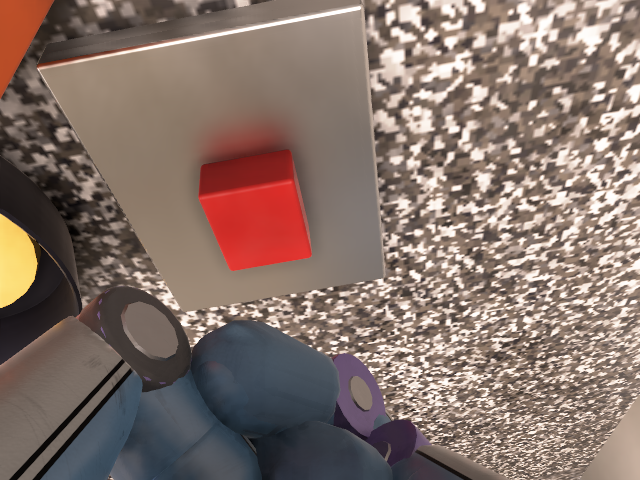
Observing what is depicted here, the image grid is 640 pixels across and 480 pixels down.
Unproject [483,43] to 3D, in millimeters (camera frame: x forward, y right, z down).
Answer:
(219, 68, -82)

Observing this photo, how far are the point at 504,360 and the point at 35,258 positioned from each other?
348 millimetres

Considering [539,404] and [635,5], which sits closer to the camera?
[635,5]

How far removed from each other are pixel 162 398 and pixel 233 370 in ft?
0.04

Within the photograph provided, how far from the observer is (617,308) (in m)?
0.39

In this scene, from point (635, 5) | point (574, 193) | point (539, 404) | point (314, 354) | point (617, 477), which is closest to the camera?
point (314, 354)

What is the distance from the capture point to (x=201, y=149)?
0.22 meters

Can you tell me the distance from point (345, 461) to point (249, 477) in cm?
1.8

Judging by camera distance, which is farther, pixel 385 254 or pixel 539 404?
pixel 539 404

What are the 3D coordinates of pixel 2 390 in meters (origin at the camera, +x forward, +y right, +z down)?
(0.069, -0.042, 0.020)

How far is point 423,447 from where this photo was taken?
3.79 inches

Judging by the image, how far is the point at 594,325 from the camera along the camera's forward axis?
402 mm

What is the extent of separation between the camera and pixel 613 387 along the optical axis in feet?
1.61

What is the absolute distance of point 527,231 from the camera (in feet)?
1.02

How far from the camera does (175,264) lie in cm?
27.4

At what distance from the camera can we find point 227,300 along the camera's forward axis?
0.988 ft

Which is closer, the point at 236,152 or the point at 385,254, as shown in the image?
the point at 236,152

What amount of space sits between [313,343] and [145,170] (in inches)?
7.80

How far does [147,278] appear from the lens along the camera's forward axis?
12.10 inches

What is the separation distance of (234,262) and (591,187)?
19.8cm

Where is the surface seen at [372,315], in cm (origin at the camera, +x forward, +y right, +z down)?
(36.1, 3.6, 5.2)

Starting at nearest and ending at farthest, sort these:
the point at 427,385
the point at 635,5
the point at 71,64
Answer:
the point at 71,64 < the point at 635,5 < the point at 427,385

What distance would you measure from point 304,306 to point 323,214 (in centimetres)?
10.4
